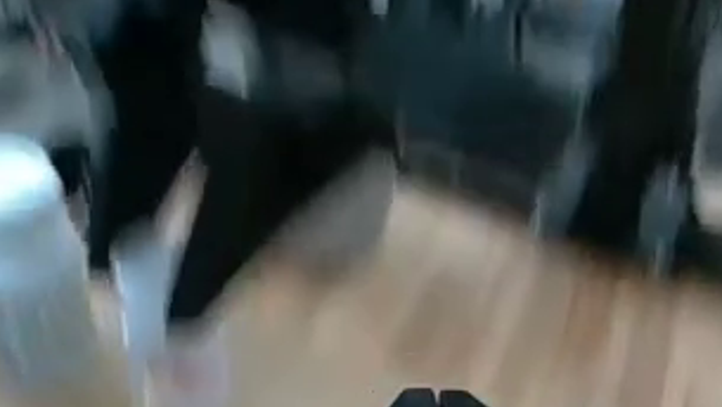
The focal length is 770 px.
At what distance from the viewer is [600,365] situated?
566mm

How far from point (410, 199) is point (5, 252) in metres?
0.462

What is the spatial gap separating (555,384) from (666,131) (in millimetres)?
225

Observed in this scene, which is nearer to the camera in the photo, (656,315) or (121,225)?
(121,225)

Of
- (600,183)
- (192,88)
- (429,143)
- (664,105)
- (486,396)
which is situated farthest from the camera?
(429,143)

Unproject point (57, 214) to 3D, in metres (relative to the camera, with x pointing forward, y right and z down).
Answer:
(0.286, -0.112, 0.004)

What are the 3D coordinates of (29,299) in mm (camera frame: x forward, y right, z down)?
(286, -123, 36)

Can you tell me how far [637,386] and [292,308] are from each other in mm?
265

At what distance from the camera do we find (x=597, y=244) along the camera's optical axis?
0.675 metres

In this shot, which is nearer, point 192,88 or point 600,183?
point 192,88

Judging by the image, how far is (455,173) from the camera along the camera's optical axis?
73.5 cm

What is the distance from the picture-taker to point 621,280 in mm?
648

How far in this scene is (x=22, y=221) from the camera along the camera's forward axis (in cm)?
27.2

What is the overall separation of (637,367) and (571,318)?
6.4 centimetres

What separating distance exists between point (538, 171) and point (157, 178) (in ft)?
1.811

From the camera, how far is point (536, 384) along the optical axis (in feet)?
1.783

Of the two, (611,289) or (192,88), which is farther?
(611,289)

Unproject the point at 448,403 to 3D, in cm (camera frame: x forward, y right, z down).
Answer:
(9.8, 1.1, 2.6)

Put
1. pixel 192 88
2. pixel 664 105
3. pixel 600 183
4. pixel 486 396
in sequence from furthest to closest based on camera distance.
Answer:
pixel 600 183, pixel 664 105, pixel 486 396, pixel 192 88

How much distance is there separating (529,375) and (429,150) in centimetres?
27.4

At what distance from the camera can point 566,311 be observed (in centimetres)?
61.0

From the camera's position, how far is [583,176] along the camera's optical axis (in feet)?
2.300

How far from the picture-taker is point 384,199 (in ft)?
2.058
